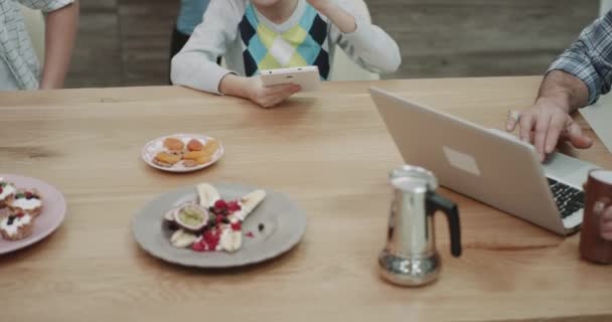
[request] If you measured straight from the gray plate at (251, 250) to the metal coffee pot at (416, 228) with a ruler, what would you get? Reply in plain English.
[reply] roughly 0.8 feet
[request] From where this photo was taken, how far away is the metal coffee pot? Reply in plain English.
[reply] About 6.0 feet from the camera.
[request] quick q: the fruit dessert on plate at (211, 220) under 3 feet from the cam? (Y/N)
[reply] N.
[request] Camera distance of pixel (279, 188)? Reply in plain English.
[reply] Looks like 6.9 feet.
